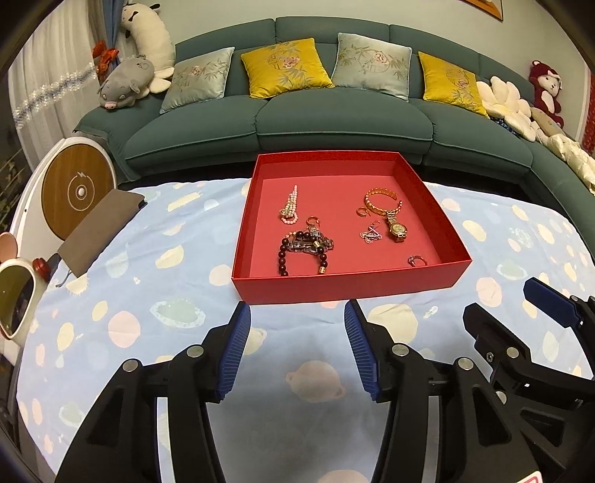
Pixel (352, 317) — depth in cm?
10.3
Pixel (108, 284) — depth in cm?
25.1
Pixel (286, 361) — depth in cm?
19.1
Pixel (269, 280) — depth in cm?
19.5
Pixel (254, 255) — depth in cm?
27.4
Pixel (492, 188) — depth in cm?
100.5
